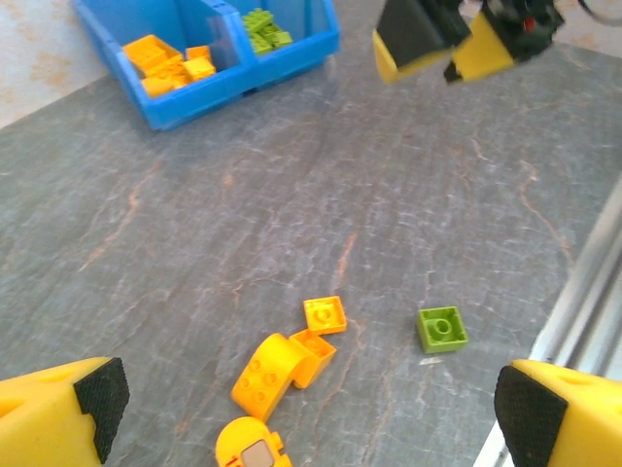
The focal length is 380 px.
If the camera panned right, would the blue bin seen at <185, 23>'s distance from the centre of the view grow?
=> Yes.
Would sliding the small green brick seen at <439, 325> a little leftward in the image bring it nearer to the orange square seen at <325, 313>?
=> Yes.
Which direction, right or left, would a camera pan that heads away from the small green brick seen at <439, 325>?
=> Left.
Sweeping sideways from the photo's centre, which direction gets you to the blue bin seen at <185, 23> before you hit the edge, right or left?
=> Left.
